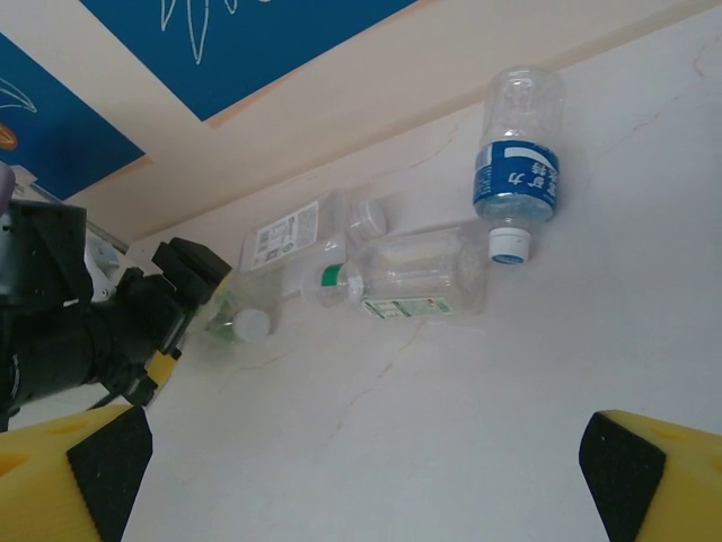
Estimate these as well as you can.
How much jaw opening does the blue-labelled bottle at pixel (x=517, y=163) require?
a: 2.4 inches
b: 1.2 inches
=> a
What distance is the blue-labelled bottle at pixel (x=517, y=163) from the camera at?
a: 6.7 inches
b: 13.1 inches
=> b
Quick check: how far is the blue-labelled bottle at pixel (x=517, y=163) from the white label at pixel (x=295, y=232)?
a: 1.2 inches
b: 2.4 inches
c: 9.0 inches
d: 4.6 inches
=> c
Looking at this picture, how long is the blue-labelled bottle at pixel (x=517, y=163)?
a: 6.4 inches
b: 1.2 inches
c: 2.1 inches
d: 3.7 inches
=> a
